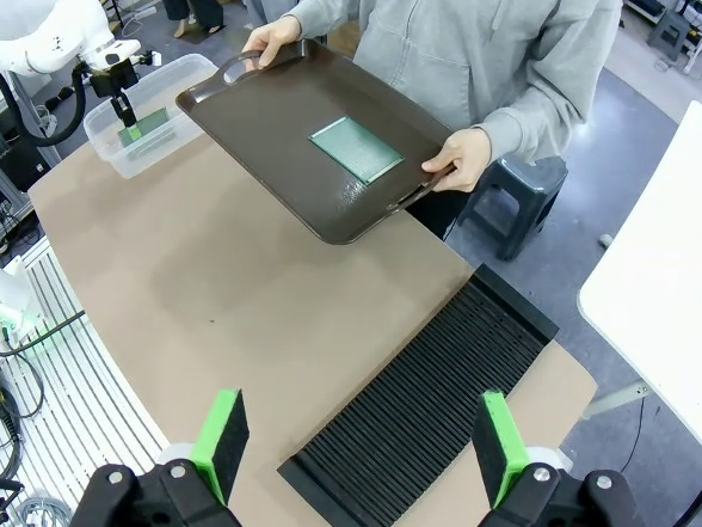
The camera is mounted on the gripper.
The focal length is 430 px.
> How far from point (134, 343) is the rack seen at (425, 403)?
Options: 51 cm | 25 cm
51 cm
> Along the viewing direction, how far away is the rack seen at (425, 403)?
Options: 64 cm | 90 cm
64 cm
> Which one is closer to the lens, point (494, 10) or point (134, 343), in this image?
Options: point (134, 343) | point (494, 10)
point (494, 10)
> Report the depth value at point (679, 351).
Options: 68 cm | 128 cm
68 cm
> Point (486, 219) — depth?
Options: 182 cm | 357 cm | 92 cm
182 cm
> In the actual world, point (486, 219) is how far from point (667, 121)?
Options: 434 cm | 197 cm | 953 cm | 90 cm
197 cm
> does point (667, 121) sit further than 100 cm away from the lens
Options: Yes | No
Yes
